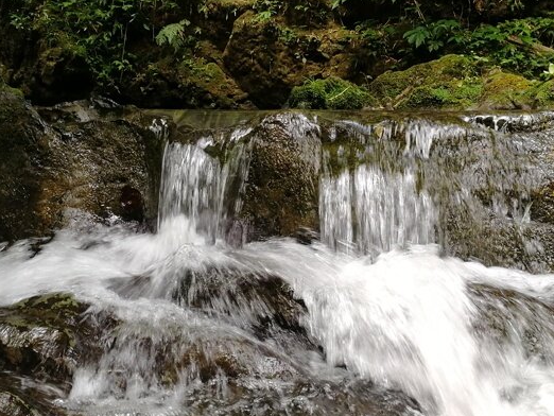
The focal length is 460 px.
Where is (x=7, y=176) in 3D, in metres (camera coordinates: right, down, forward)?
(-2.75, -0.32, 4.76)

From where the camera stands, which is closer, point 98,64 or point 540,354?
point 540,354

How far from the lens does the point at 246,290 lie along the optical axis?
3.29 m

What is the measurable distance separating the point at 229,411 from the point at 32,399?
3.16 ft

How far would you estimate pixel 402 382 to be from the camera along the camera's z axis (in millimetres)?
2680

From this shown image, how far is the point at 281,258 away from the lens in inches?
149

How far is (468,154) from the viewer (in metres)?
4.10

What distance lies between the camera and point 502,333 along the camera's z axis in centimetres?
293

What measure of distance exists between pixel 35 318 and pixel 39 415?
0.83 m

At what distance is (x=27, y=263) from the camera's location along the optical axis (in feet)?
13.4

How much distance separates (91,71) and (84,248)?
366cm

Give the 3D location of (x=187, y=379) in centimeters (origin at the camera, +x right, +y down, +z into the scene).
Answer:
(-49, 94, 255)

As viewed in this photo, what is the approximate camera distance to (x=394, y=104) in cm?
600

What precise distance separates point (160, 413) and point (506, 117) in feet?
12.4

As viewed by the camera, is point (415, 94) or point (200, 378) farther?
point (415, 94)

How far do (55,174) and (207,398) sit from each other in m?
3.38

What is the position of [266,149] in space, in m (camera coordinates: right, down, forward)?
(-0.09, -0.55, 4.32)

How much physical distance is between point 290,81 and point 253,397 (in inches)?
209

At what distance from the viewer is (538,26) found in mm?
6431

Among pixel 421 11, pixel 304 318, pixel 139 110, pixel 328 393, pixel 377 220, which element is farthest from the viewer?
pixel 421 11

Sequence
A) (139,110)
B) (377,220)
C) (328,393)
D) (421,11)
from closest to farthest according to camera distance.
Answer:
(328,393) → (377,220) → (139,110) → (421,11)

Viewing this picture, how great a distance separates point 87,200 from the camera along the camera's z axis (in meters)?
4.83

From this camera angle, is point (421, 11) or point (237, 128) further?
point (421, 11)
